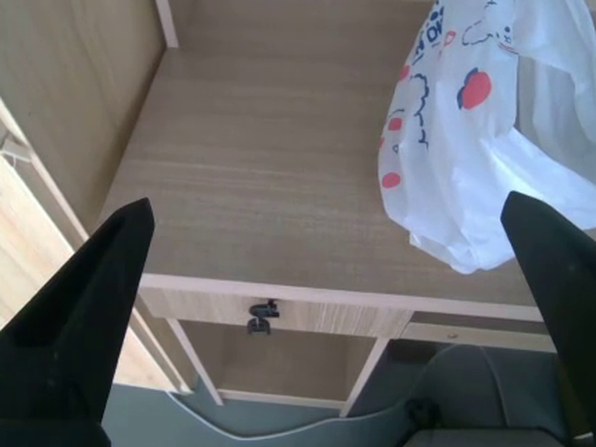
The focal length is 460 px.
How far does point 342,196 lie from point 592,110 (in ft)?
0.851

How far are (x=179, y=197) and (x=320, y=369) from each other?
62.9 centimetres

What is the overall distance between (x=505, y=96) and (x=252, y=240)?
24.5 centimetres

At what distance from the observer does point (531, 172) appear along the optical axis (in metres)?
0.289

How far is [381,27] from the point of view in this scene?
648mm

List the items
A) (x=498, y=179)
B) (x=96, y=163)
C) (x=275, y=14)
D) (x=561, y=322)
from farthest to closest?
1. (x=275, y=14)
2. (x=96, y=163)
3. (x=498, y=179)
4. (x=561, y=322)

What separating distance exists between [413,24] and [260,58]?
0.228 meters

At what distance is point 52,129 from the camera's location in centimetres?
39.9

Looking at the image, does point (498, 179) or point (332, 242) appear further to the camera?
point (332, 242)

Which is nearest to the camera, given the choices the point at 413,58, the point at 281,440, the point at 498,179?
the point at 498,179

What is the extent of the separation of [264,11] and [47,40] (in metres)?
0.356

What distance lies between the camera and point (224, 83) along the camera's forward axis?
566 millimetres

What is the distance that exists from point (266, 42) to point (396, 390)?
816mm

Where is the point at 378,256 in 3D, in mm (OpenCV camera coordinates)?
(75, 31, 433)

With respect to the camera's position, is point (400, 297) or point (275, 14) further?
point (275, 14)

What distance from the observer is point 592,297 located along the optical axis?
9.6 cm

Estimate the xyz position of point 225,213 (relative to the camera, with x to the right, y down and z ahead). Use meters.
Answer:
(-0.073, -0.010, 0.455)

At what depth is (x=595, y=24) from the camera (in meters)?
0.665

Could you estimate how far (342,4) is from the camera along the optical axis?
672mm

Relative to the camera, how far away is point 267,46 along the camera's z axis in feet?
2.004

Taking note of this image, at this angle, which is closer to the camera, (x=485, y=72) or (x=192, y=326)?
(x=485, y=72)

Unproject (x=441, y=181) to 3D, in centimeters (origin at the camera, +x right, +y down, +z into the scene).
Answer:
(10.7, -3.1, 34.9)

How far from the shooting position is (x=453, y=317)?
0.489m
